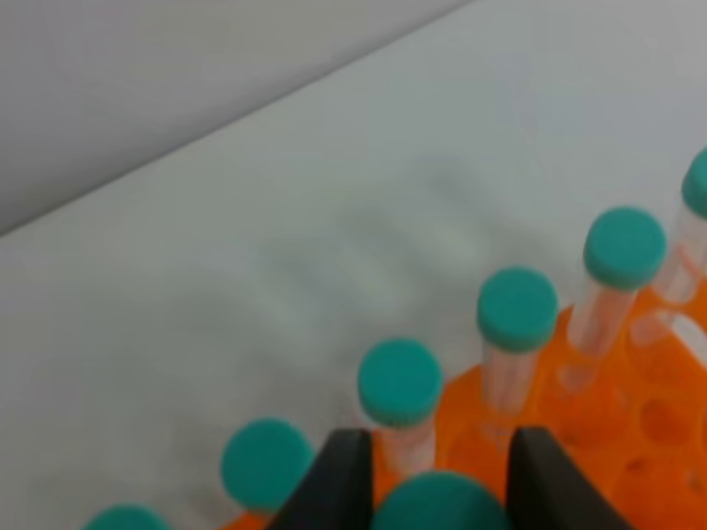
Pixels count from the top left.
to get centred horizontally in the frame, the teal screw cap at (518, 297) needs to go left.
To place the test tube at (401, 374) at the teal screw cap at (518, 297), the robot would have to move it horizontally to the right in the image.
